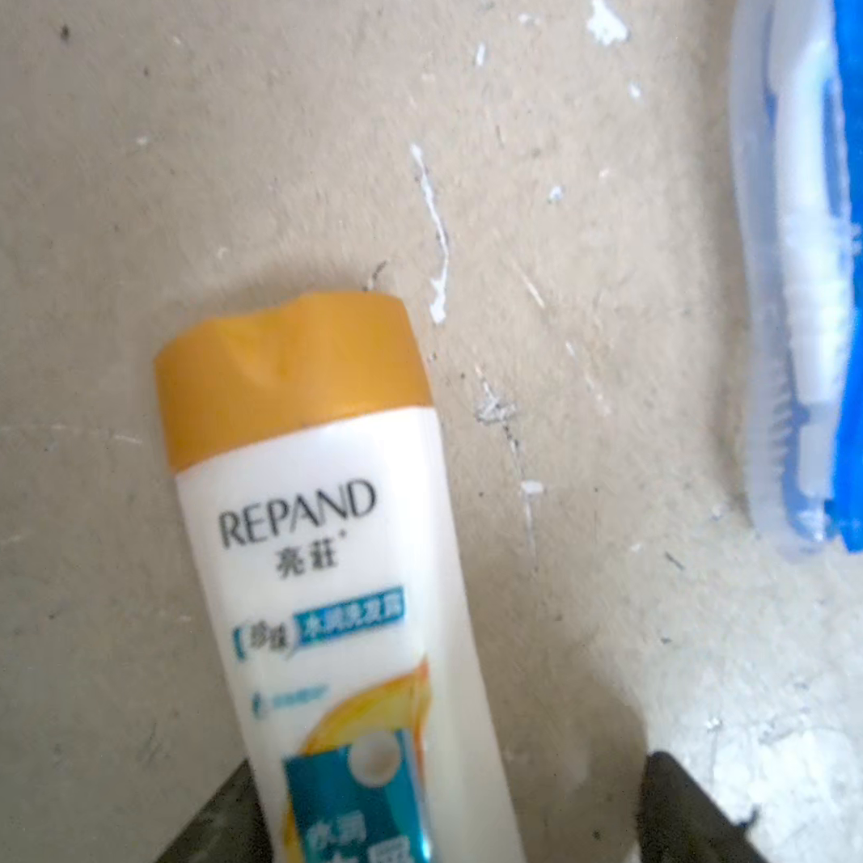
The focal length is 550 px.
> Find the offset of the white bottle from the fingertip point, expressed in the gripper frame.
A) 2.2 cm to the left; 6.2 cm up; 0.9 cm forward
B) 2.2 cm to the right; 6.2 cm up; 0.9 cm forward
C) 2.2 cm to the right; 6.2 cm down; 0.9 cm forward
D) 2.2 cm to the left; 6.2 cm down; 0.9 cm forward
A)
